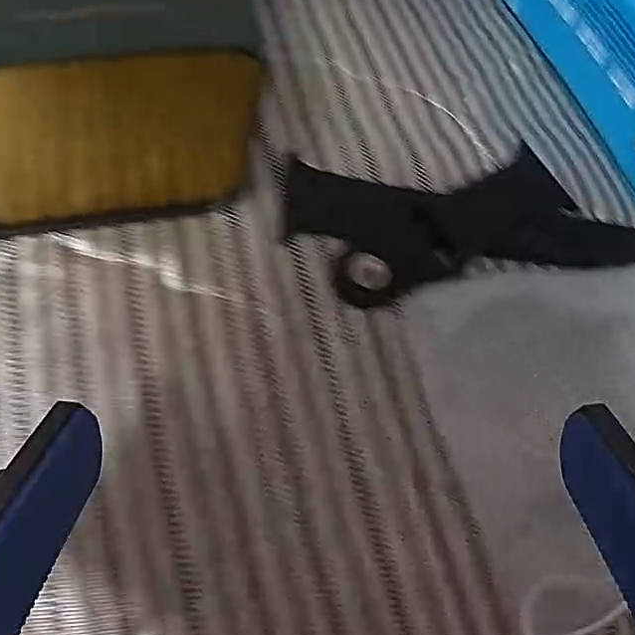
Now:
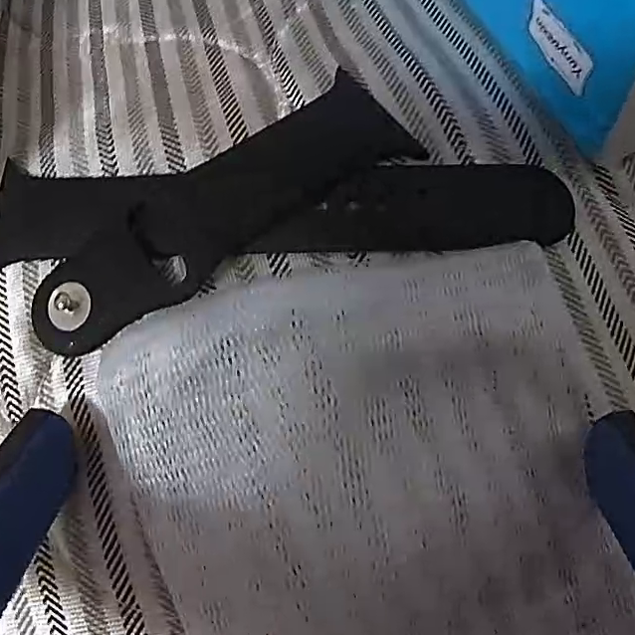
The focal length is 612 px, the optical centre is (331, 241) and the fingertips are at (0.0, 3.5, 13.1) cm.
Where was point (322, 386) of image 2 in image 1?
[537, 351]
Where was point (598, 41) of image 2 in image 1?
out of view
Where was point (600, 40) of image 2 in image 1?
out of view
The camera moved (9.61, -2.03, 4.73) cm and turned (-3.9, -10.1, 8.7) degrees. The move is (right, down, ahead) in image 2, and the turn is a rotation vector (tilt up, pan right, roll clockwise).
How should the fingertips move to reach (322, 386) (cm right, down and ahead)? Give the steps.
Match in image 1: (537, 351)
Lens distortion: small
With the camera's turn undone = (537, 351) rotated by (3.9, 10.1, -8.7) degrees = (676, 272)
Disparity in x = 676 - 322 = 354 px
Pixels from centre = 676 - 331 = 345 px
Depth = (focal length × move right - pixels from centre × move ahead) / disparity = (612 × 9.61 - 345 × 4.73) / 354 = (5881.32 - 1631.85) / 354 = 4249.47 / 354 = 12.0 cm
Right of the camera = (x - centre x) × depth / focal length = (322 - 331) × 12.0 / 612 = -0.2 cm
Down from the camera = (y - centre y) × depth / focal length = (386 - 241) × 12.0 / 612 = 2.8 cm
Offset = (right, down, depth) - fingertips = (-0.2, 2.8, 12.0) - (0.0, 3.5, 13.1) = (-0.2, -0.7, -1.1) cm
Between the fingers? yes
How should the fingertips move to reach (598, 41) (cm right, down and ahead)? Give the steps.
Match in image 1: out of view, so can't triangulate
Estimated depth ≈ 11.1 cm
Right of the camera ≈ 5.4 cm
Down from the camera ≈ -4.1 cm
Offset = (right, down, depth) - fingertips = (5.4, -4.1, 11.1) - (0.0, 3.5, 13.1) = (5.4, -7.6, -2.0) cm
Between the fingers? no
